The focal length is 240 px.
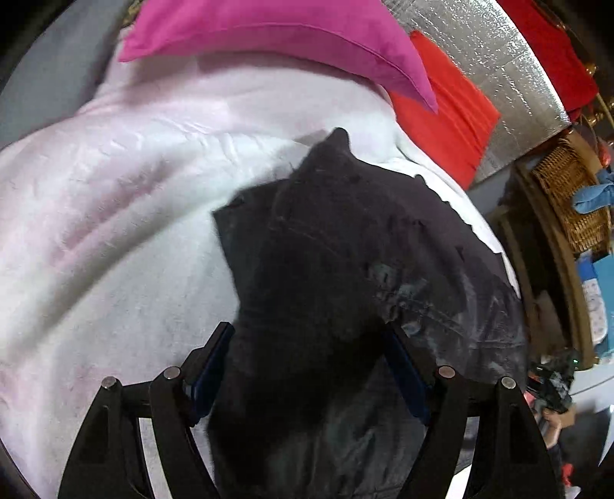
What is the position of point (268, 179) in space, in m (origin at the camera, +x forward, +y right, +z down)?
(0.175, -0.030, -0.066)

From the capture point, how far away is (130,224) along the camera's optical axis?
0.10 meters

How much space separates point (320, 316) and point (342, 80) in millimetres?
263

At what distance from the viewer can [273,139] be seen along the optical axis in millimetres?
206

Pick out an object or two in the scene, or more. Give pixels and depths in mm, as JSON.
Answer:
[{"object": "white bedcover", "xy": [115, 230], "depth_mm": 98}, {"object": "dark quilted nylon garment", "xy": [345, 269], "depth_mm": 128}]

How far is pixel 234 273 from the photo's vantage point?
0.12 m

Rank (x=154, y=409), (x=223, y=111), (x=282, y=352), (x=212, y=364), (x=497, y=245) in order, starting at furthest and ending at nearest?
(x=497, y=245)
(x=223, y=111)
(x=282, y=352)
(x=212, y=364)
(x=154, y=409)

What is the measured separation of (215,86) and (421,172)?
33.5cm

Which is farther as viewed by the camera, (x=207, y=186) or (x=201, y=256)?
(x=207, y=186)

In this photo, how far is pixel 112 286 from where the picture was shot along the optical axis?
0.09 metres

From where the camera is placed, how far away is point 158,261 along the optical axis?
0.11 m

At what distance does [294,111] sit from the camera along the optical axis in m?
0.21

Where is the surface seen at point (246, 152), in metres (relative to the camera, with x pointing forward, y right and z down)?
(0.177, -0.050, -0.093)

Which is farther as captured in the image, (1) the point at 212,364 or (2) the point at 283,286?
(2) the point at 283,286

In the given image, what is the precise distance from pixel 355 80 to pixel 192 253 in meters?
0.27

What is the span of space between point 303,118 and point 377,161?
10.9cm

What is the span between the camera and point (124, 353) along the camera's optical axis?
3.12 inches

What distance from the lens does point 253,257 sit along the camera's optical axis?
0.416ft
